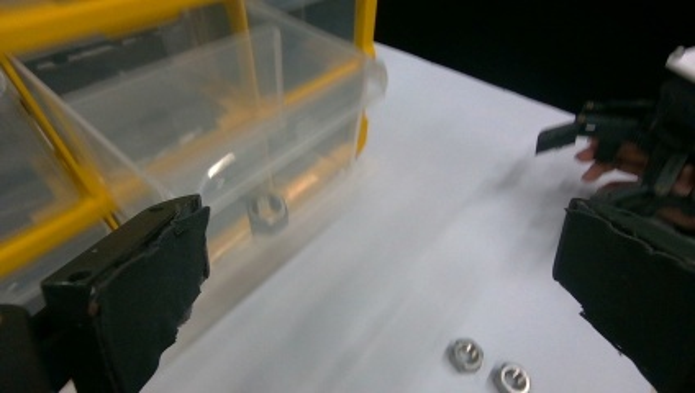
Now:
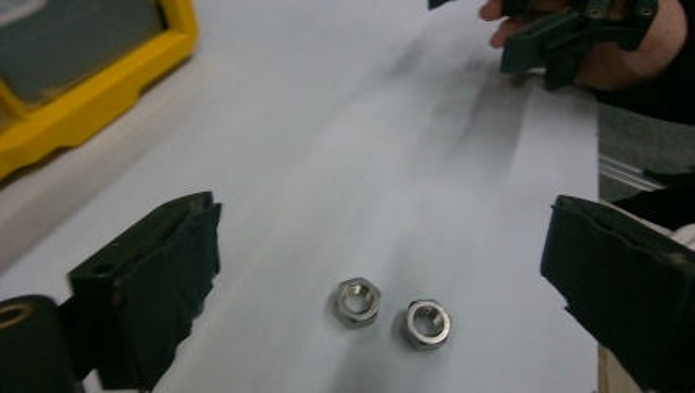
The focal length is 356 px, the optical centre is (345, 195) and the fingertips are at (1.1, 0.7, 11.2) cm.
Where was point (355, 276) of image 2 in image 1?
[466, 336]
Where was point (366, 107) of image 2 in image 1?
[478, 212]
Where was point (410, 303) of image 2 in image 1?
[503, 364]
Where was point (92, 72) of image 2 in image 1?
[306, 170]
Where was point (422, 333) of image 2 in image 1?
[510, 385]
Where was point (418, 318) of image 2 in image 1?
[508, 376]
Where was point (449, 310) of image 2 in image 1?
[530, 372]
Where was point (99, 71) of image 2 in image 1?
[309, 168]
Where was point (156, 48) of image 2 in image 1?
[343, 153]
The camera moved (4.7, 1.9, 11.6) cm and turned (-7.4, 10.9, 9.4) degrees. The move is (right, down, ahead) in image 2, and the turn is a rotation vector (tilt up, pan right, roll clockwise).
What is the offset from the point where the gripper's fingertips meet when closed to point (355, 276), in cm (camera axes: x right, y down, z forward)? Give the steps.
Same point in image 1: (466, 336)
Lens distortion: small
With the camera's turn undone = (466, 336) rotated by (7.4, -10.9, -9.4) degrees = (407, 266)
Parallax in x = 407 - 355 = 52 px
Pixels from centre = 407 - 345 = 62 px
Depth = (focal length * move right - pixels from centre * move ahead) / parallax = (356 * 4.7 - 62 * 11.6) / 52 = (1673.2 - 719.2) / 52 = 954 / 52 = 18.3 cm
Right of the camera = (x - centre x) * depth / focal length = (355 - 345) * 18.3 / 356 = 0.5 cm
Down from the camera = (y - centre y) * depth / focal length = (276 - 195) * 18.3 / 356 = 4.2 cm
Offset = (right, down, depth) - fingertips = (0.5, 4.2, 18.3) - (1.1, 0.7, 11.2) = (-0.6, 3.5, 7.1) cm
Would the fingertips close on that exact spot? no
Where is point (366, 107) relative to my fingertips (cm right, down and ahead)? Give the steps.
Same point in image 1: (478, 212)
Lens distortion: small
With the camera's turn undone = (478, 212) rotated by (7.4, -10.9, -9.4) degrees = (403, 151)
Parallax in y = 151 - 107 = 44 px
Pixels from centre = 151 - 195 = -44 px
Depth = (focal length * move down - pixels from centre * move ahead) / parallax = (356 * 1.9 - (-44) * 11.6) / 44 = (676.4 - (-510.4)) / 44 = 1186.8 / 44 = 27.0 cm
Right of the camera = (x - centre x) * depth / focal length = (366 - 345) * 27.0 / 356 = 1.6 cm
Down from the camera = (y - centre y) * depth / focal length = (107 - 195) * 27.0 / 356 = -6.7 cm
Offset = (right, down, depth) - fingertips = (1.6, -6.7, 27.0) - (1.1, 0.7, 11.2) = (0.5, -7.4, 15.8) cm
Would the fingertips close on that exact spot? no
